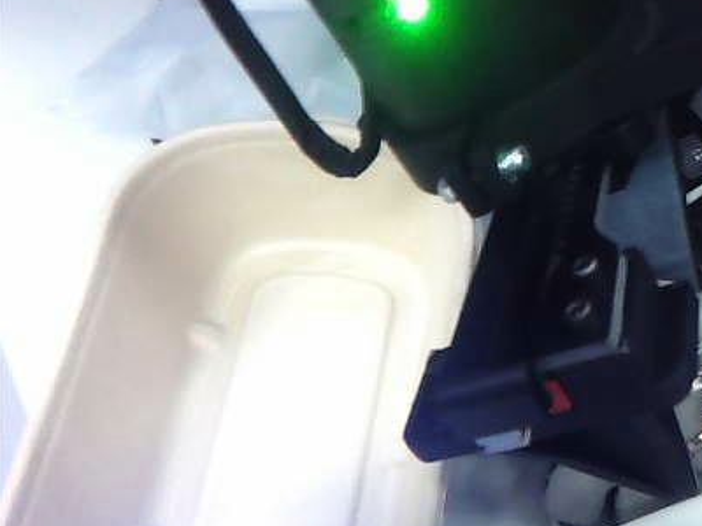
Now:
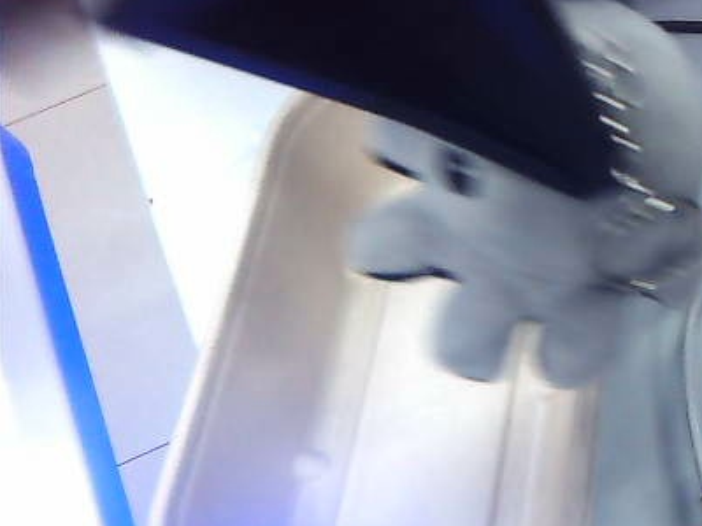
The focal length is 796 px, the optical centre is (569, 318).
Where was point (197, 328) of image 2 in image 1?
[27, 400]
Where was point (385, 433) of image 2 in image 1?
[229, 505]
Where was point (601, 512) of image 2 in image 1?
out of view
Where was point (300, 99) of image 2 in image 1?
[145, 164]
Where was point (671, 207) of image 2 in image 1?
moved
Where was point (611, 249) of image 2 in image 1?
moved
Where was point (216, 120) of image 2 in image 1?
[56, 177]
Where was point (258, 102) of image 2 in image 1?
[103, 160]
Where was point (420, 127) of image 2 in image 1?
moved
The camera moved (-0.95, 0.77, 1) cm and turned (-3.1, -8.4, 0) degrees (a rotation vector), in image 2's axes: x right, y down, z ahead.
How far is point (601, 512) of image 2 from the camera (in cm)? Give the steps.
In image 1: out of view, so can't triangulate
Estimated depth: about 24.9 cm
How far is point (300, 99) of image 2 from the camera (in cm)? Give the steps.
In image 1: (145, 164)
Lens distortion: small
Without the rotation = (145, 164) rotated by (3.1, 8.4, 0) degrees = (281, 130)
Parallax in y = 130 - 99 = 31 px
Pixels from centre = 130 - 318 = -188 px
Depth = (focal length * move down - pixels from centre * move ahead) / parallax = (796 * 0.77 - (-188) * 1) / 31 = (612.92 - (-188)) / 31 = 800.92 / 31 = 25.8 cm
